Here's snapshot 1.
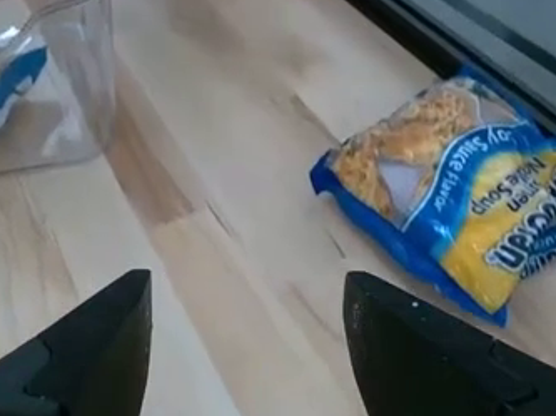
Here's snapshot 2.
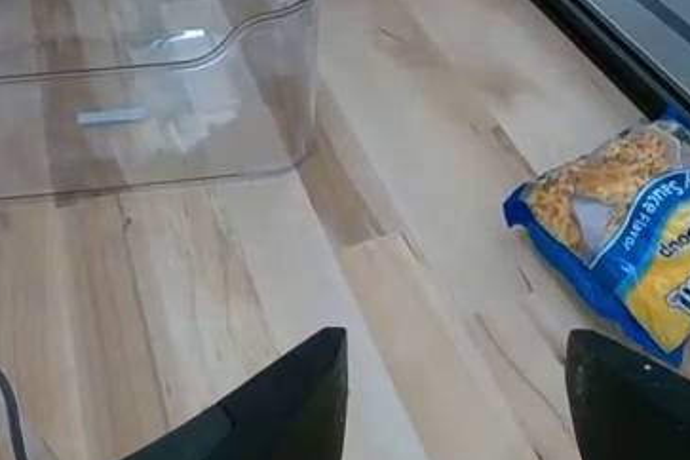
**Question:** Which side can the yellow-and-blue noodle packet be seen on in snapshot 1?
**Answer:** right

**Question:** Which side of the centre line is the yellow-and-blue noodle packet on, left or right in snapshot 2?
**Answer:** right

